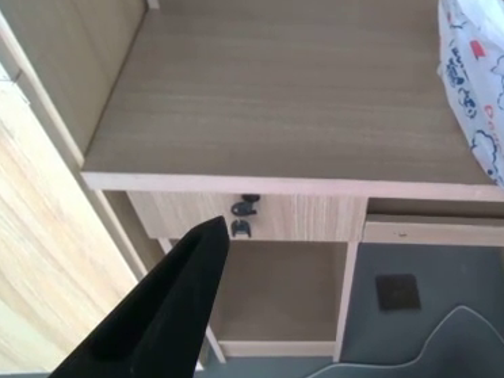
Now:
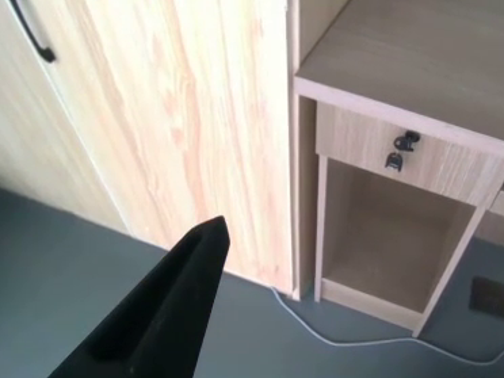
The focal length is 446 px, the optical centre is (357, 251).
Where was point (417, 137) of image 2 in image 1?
[257, 197]
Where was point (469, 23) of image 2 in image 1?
[277, 43]
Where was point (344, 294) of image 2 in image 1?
[249, 347]
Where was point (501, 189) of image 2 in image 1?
[366, 219]
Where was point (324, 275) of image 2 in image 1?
[219, 338]
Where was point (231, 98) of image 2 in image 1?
[12, 212]
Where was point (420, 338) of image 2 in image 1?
[342, 360]
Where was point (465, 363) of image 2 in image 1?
[392, 370]
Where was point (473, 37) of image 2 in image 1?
[286, 59]
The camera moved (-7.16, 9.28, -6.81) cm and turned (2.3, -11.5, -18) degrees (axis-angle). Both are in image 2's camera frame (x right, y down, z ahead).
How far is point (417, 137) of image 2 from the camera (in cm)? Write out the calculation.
In image 1: (257, 197)
Lens distortion: small
Without the rotation = (257, 197) rotated by (-2.3, 11.5, 18) degrees = (365, 202)
Parallax in y = 202 − 137 = 65 px
Pixels from centre = 202 − 251 = -49 px
Depth = (focal length × move down − pixels from centre × move ahead) / parallax = (446 × 9.28 − (-49) × (-6.81)) / 65 = (4138.88 − 333.69) / 65 = 3805.19 / 65 = 58.5 cm
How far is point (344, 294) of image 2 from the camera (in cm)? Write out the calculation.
In image 1: (249, 347)
Lens distortion: small
Without the rotation = (249, 347) rotated by (-2.3, 11.5, 18) degrees = (312, 339)
Parallax in y = 339 − 294 = 45 px
Pixels from centre = 339 − 251 = 88 px
Depth = (focal length × move down − pixels from centre × move ahead) / parallax = (446 × 9.28 − 88 × (-6.81)) / 45 = (4138.88 − (-599.28)) / 45 = 4738.16 / 45 = 105.3 cm
